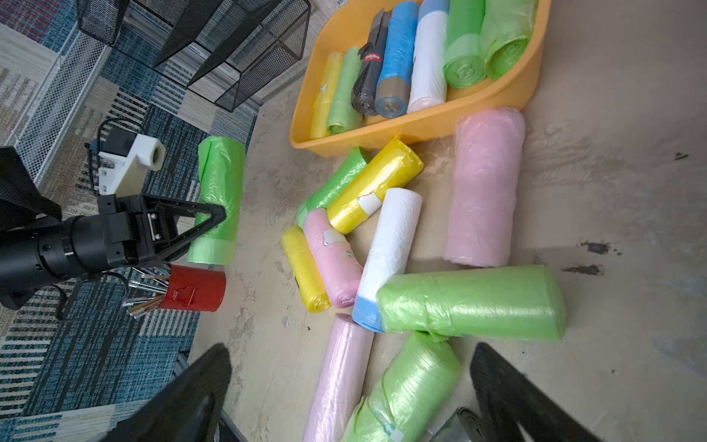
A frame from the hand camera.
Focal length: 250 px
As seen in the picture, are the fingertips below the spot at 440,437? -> No.
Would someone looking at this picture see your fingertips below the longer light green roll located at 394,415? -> No.
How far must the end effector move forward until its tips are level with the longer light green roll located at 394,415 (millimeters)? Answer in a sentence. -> The remaining forward travel before the fingers are even with the longer light green roll located at 394,415 is 56 mm.
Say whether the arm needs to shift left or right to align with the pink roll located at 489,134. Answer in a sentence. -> To grasp the pink roll located at 489,134, the jaws have to slide right.
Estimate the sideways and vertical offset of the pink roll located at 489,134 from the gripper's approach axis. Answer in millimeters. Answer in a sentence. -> The in-plane displacement from the gripper axis to the pink roll located at 489,134 amounts to 123 mm right and 53 mm up.
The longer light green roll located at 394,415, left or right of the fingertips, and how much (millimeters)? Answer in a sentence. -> The off-center distance of the longer light green roll located at 394,415 from the gripper centerline is 37 mm right.
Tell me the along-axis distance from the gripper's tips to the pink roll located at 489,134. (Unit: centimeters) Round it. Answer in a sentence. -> The approach depth from the fingertips to the pink roll located at 489,134 is about 17 cm.
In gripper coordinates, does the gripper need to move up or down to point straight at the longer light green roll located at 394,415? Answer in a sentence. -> In the gripper's frame, the vertical direction toward the longer light green roll located at 394,415 is down.
